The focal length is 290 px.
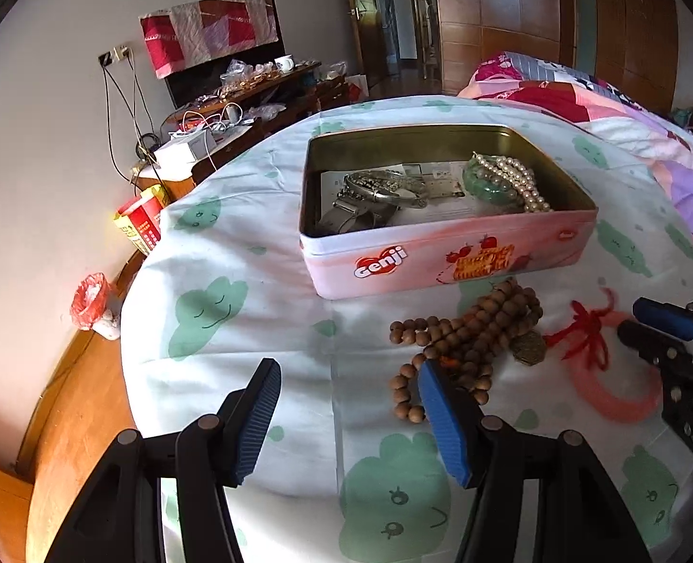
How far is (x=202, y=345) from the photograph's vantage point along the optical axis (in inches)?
5.98

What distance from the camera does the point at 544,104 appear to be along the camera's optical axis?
568 mm

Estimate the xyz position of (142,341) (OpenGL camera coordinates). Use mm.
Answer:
(-144, -41, -168)

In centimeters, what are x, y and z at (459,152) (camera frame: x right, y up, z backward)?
(11.5, 13.2, -26.2)

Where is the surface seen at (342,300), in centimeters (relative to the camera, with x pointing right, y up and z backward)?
(-0.2, -1.1, -17.7)

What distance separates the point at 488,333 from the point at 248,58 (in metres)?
1.835

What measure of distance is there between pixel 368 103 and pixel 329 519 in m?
0.509

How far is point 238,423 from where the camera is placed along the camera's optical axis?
0.074 meters

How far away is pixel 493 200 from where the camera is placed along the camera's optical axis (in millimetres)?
215

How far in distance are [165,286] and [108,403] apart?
1.090 meters

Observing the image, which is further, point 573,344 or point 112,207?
point 112,207

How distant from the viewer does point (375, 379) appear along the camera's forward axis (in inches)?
5.38

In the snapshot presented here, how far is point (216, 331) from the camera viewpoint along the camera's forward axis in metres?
0.158

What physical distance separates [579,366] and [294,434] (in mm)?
156

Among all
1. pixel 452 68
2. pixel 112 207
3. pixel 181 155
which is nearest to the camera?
pixel 181 155

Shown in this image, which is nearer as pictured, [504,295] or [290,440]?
[290,440]

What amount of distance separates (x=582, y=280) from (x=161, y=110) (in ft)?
5.314

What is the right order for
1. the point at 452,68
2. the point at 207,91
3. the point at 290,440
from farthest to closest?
the point at 452,68 → the point at 207,91 → the point at 290,440

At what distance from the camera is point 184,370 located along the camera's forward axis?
0.143m

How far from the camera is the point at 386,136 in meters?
0.248

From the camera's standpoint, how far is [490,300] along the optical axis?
13.7 centimetres

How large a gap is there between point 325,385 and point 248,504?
0.225 feet

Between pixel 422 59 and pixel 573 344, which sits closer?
pixel 573 344
